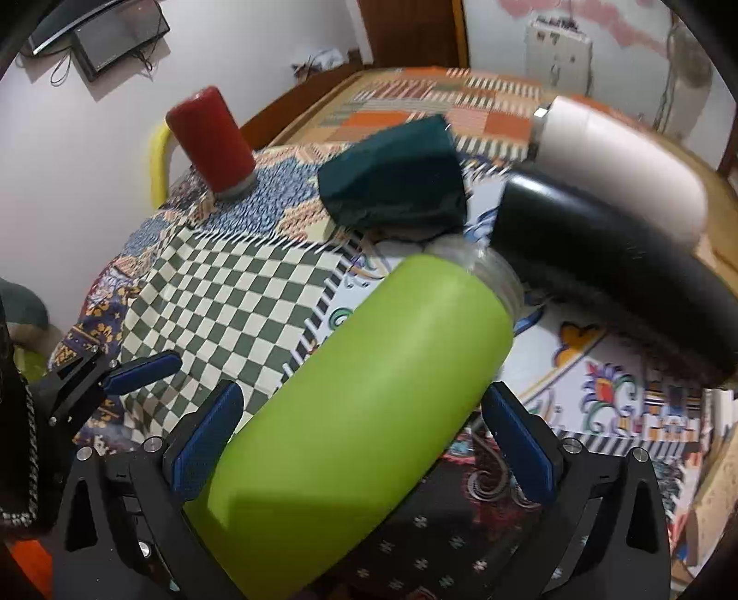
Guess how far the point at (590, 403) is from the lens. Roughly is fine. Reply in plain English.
The point at (590, 403) sits about 4 in away.
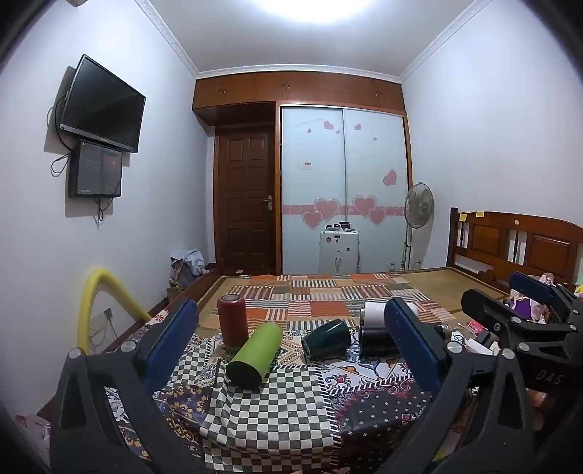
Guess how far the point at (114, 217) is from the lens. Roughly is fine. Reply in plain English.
The point at (114, 217) sits about 43 in away.
